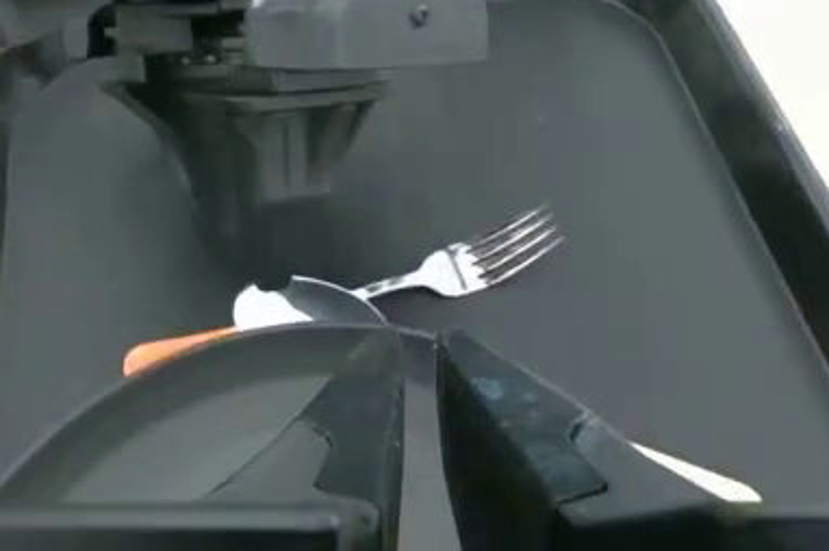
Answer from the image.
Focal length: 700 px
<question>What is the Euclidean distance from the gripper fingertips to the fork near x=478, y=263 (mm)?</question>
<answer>Approx. 185 mm</answer>
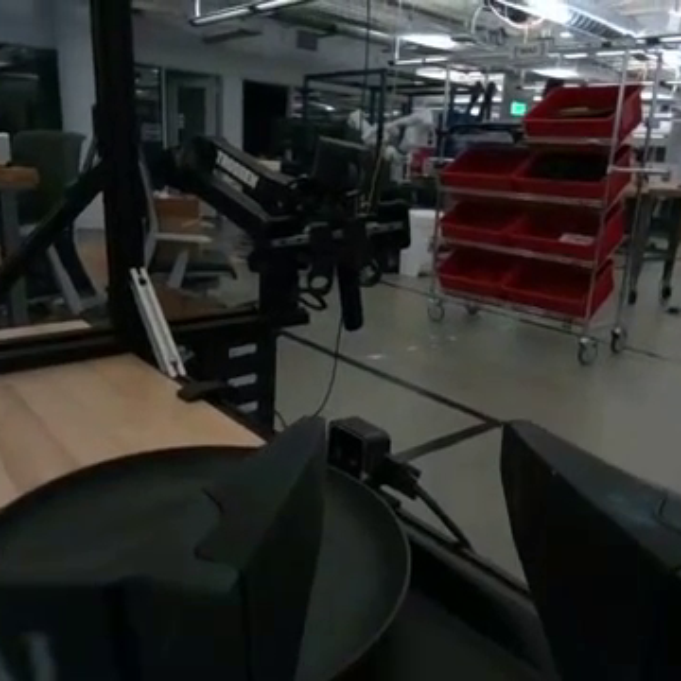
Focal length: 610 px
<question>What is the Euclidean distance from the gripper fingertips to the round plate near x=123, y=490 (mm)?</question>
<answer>Approx. 379 mm</answer>
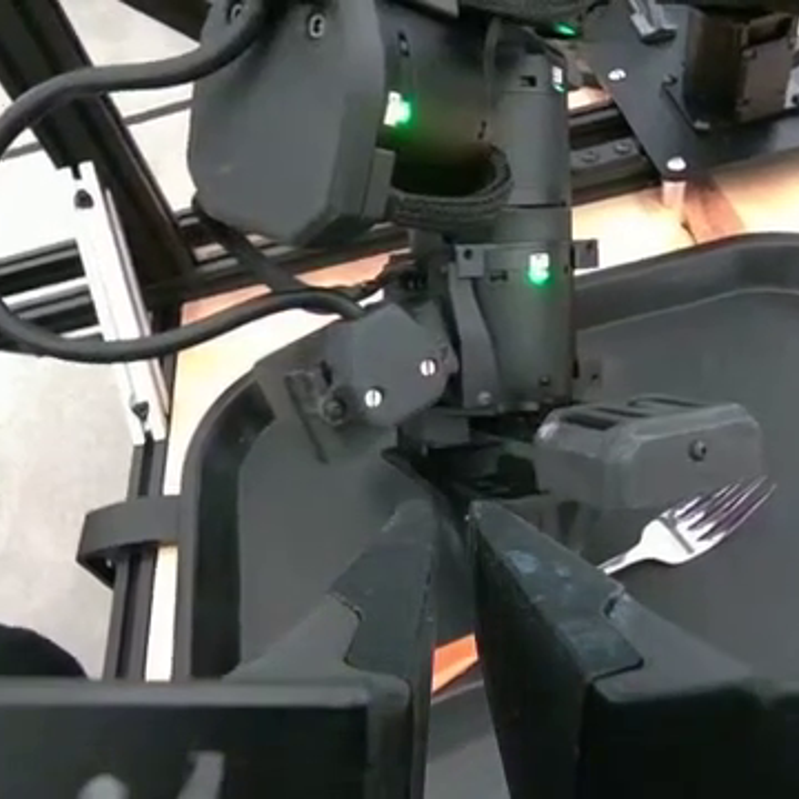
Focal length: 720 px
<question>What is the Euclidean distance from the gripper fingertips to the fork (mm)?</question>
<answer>Approx. 227 mm</answer>
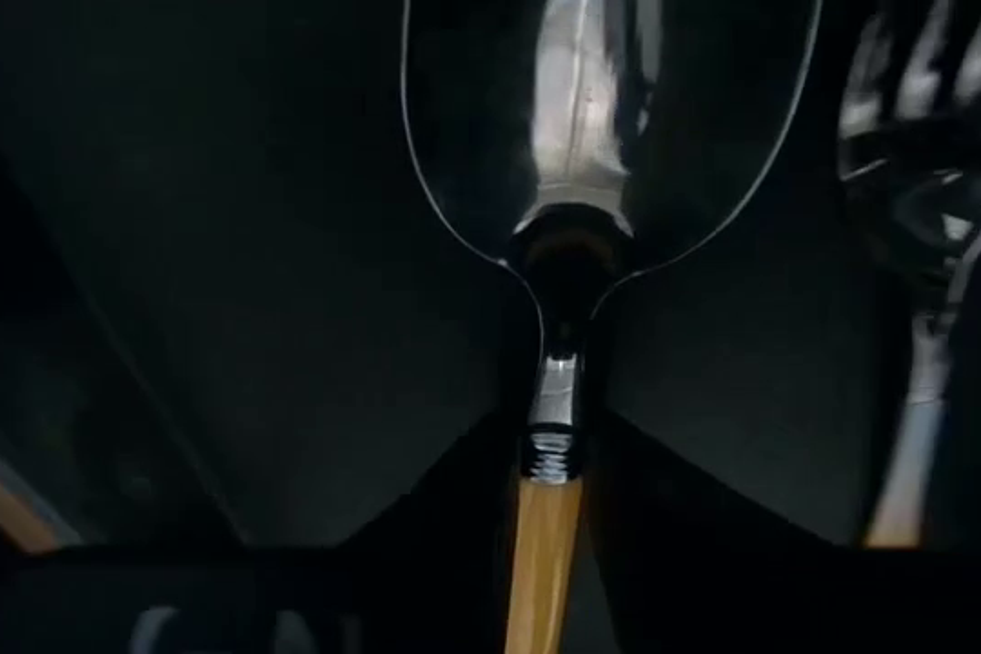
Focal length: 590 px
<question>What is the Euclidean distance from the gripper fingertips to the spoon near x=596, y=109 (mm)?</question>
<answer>Approx. 59 mm</answer>
